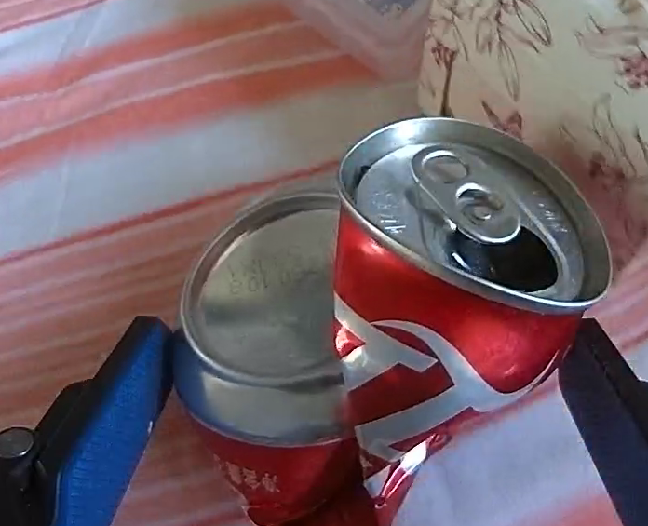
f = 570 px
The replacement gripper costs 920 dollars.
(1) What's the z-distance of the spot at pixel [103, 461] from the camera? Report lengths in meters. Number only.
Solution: 0.086
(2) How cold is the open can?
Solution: I can't tell its temperature from a photo.
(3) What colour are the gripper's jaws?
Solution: The gripper's jaws are blue and black.
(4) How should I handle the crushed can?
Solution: Grip it gently and keep clear of any sharp edges, keeping the opening upright in case liquid is left inside.
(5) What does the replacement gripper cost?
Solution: 920 dollars.
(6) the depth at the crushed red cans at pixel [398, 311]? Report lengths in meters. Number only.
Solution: 0.089
